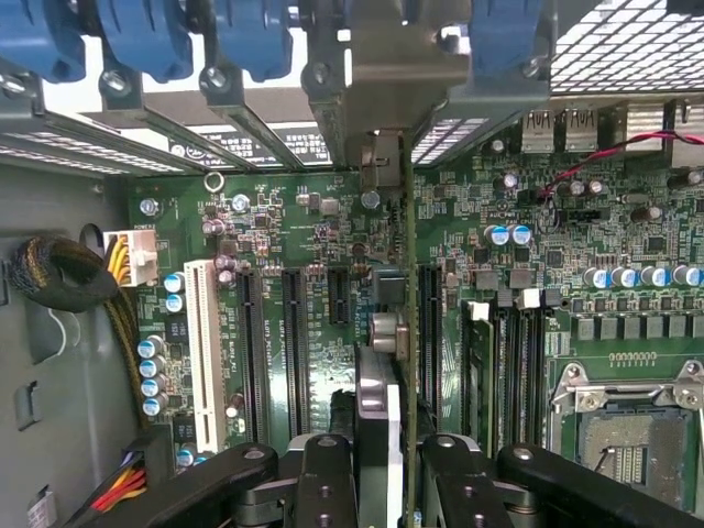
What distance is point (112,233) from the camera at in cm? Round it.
Maybe 17 cm.

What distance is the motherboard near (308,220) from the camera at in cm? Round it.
Maybe 19 cm.

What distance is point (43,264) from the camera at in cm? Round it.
Maybe 14 cm.

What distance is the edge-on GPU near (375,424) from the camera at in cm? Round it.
Maybe 11 cm.

